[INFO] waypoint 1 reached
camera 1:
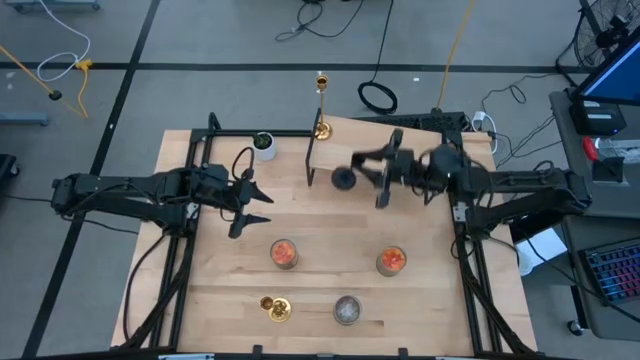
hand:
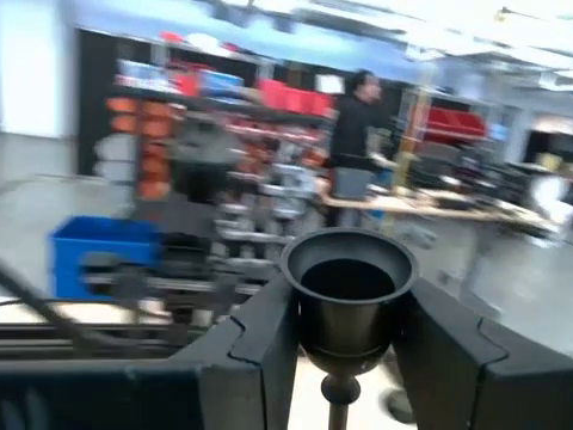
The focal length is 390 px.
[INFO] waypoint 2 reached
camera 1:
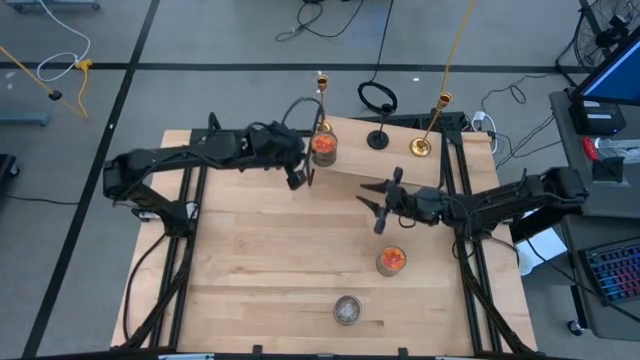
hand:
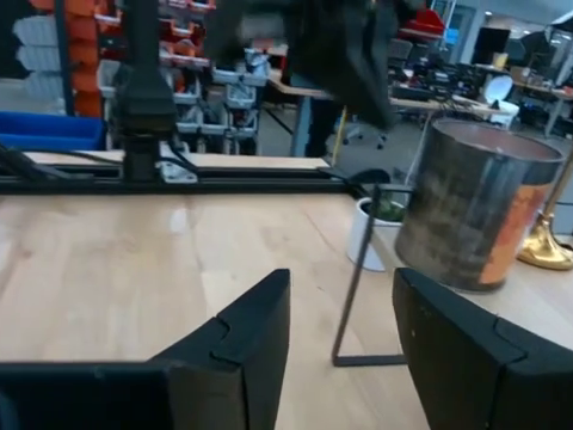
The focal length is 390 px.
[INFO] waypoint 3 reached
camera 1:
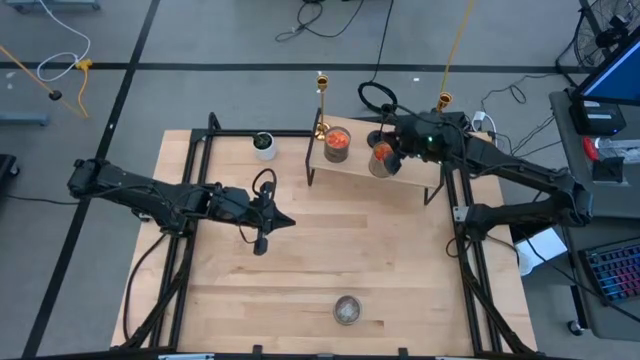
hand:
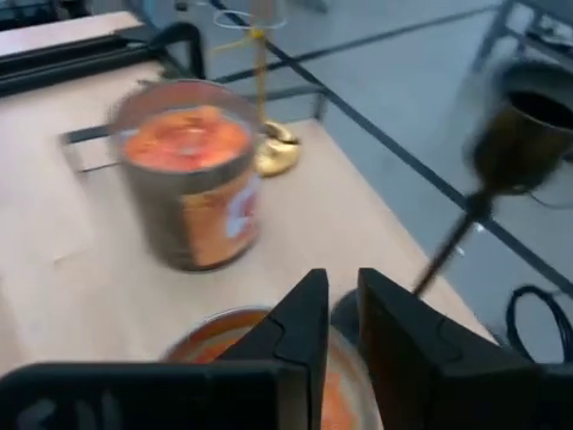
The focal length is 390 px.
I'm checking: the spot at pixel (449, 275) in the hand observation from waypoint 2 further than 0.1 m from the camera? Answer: yes
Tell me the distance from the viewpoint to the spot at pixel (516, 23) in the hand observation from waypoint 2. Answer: The spot at pixel (516, 23) in the hand observation from waypoint 2 sits about 4.91 m away.
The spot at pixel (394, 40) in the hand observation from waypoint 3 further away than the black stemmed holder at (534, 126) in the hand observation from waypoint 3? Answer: yes
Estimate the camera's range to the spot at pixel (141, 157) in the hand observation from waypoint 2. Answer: Somewhere near 0.59 m.
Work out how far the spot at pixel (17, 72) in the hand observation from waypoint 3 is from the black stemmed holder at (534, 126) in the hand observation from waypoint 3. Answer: I'd say 0.69 m.
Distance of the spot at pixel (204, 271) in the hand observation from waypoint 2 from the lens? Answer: Looks like 0.46 m.
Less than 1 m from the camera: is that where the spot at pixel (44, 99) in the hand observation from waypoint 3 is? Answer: yes
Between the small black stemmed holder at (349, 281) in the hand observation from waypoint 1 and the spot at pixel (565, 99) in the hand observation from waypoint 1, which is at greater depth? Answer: The spot at pixel (565, 99) in the hand observation from waypoint 1, by depth.
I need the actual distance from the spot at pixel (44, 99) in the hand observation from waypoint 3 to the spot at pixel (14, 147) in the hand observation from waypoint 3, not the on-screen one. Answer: approx 0.10 m
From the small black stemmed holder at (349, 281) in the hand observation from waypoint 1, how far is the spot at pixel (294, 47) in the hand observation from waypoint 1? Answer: It's about 4.91 m.
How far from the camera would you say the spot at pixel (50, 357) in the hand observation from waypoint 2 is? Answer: About 0.33 m from the camera.
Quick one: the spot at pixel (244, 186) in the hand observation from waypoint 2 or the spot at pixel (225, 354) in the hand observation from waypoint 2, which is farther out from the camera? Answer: The spot at pixel (244, 186) in the hand observation from waypoint 2 is the farther one.
